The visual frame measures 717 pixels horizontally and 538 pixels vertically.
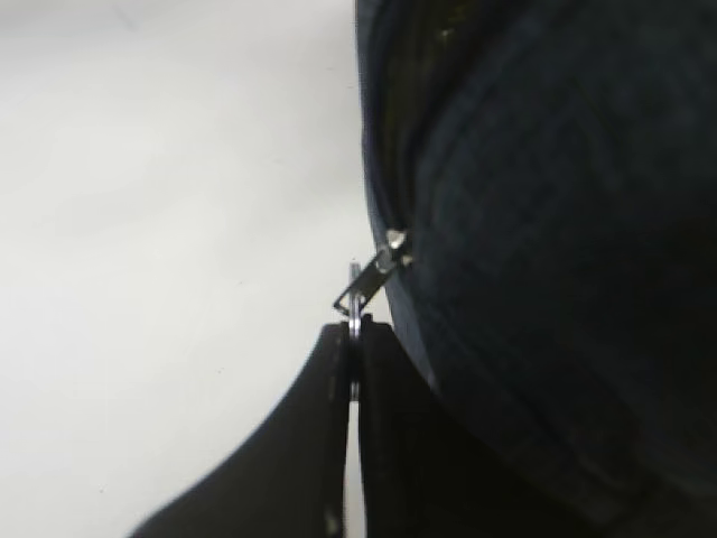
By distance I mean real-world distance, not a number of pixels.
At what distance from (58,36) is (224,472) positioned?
332 millimetres

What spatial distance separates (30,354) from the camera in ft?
0.657

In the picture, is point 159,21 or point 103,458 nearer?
point 103,458

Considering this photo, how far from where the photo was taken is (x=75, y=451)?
176mm

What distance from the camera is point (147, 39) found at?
12.25 inches

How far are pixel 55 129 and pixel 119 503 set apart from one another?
0.189 meters

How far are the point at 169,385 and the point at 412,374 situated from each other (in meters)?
0.120

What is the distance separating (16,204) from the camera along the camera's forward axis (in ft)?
0.802

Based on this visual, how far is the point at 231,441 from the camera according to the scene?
0.172 m

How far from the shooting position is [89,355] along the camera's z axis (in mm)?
198

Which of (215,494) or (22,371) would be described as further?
(22,371)

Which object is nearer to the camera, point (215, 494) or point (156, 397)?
point (215, 494)

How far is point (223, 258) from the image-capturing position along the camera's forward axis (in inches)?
8.58

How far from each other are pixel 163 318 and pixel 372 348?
126mm

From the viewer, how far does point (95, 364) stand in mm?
195

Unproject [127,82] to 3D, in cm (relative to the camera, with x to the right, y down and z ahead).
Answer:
(-12.2, -8.7, 29.0)

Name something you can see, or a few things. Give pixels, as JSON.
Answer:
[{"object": "slider", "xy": [391, 249]}]

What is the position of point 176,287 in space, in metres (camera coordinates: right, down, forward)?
(-0.071, 0.015, 0.212)
